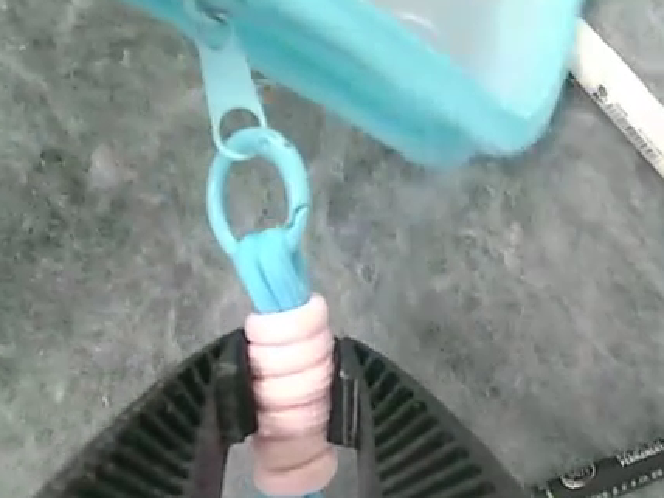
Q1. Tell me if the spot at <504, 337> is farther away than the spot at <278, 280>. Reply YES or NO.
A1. YES.

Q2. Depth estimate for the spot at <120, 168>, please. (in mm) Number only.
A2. 189

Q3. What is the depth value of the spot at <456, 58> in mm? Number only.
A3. 196

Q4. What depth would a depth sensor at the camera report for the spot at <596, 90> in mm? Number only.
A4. 200

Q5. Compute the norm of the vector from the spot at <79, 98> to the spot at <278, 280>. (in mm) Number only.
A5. 94

